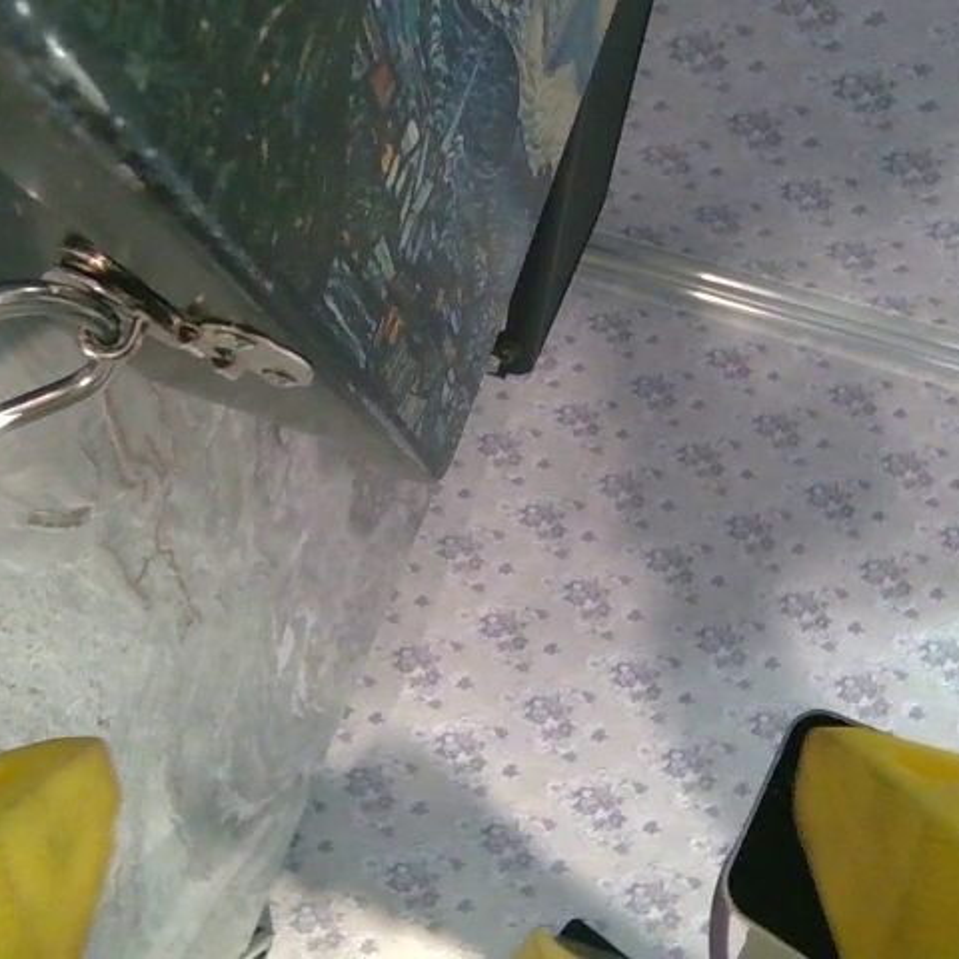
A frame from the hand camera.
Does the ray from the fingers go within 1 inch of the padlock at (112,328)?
no
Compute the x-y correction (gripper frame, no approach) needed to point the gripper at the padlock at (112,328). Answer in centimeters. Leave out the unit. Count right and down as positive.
[-4.3, -4.5]
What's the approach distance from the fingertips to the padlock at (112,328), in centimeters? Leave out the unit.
3.1
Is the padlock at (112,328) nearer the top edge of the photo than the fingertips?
yes
